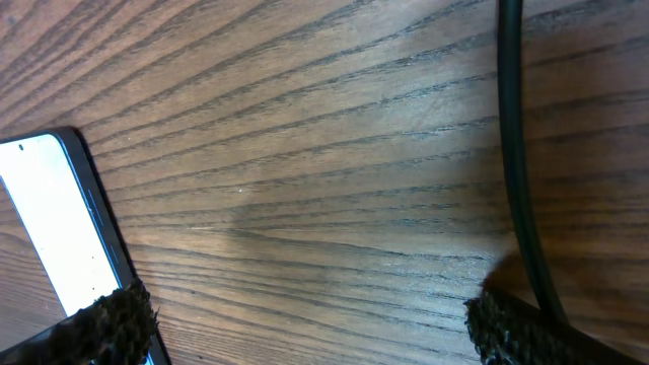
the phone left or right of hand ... left
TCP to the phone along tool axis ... 7.2 cm
